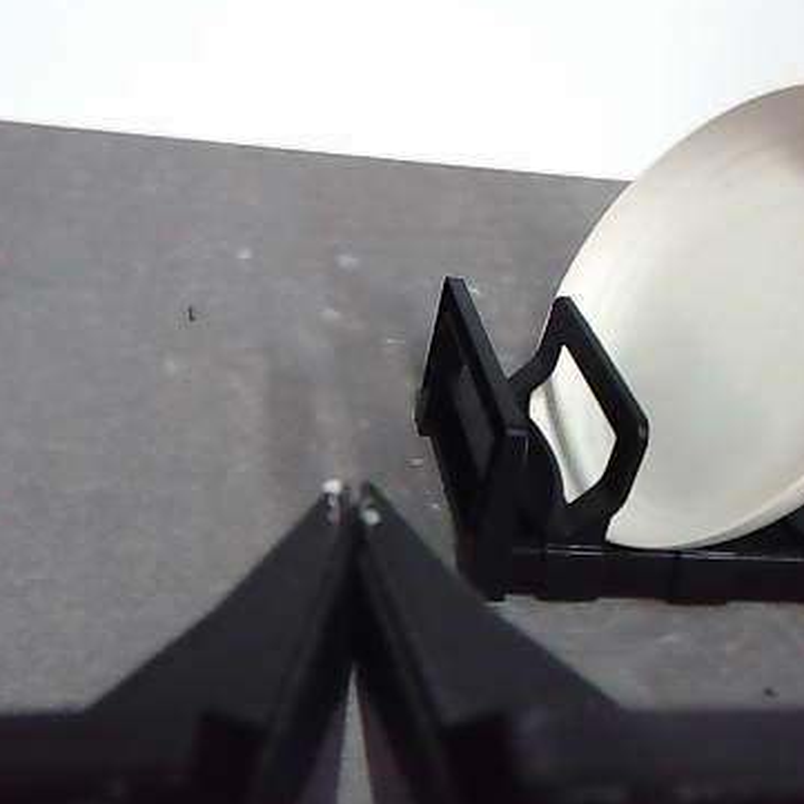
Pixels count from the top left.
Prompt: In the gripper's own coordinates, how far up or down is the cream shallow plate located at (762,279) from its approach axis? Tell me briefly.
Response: It's 6.4 centimetres down.

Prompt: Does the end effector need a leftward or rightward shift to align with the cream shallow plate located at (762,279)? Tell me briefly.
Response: Should be right.

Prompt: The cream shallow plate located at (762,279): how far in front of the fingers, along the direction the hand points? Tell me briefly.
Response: Approx. 28.9 centimetres.

